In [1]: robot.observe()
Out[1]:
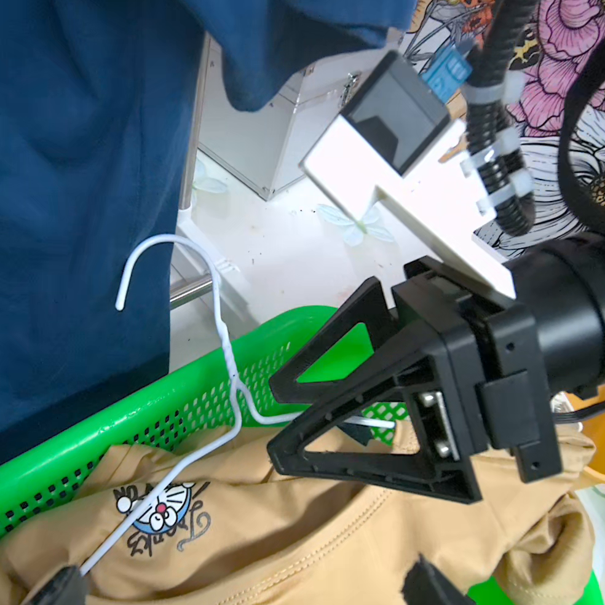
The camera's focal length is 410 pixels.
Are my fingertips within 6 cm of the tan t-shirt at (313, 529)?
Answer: No
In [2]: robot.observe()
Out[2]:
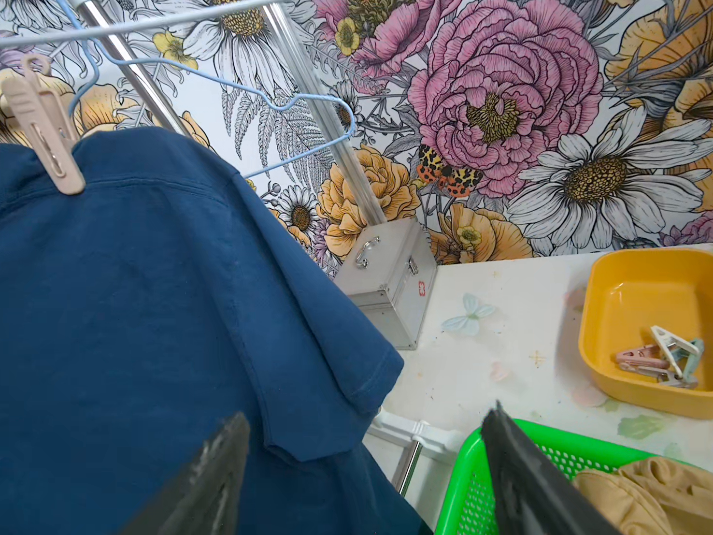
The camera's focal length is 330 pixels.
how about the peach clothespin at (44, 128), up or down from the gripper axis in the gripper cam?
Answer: Up
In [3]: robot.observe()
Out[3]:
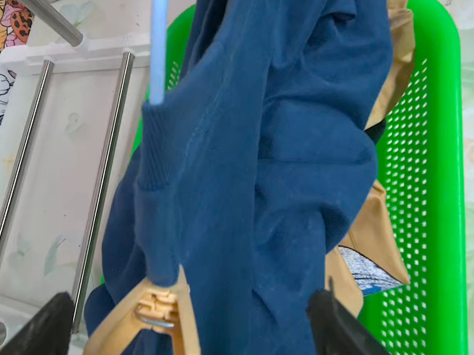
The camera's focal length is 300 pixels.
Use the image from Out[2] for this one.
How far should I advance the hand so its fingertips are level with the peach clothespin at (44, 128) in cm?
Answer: 12.5 cm
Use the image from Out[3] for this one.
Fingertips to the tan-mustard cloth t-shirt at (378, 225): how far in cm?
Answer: 17.0 cm
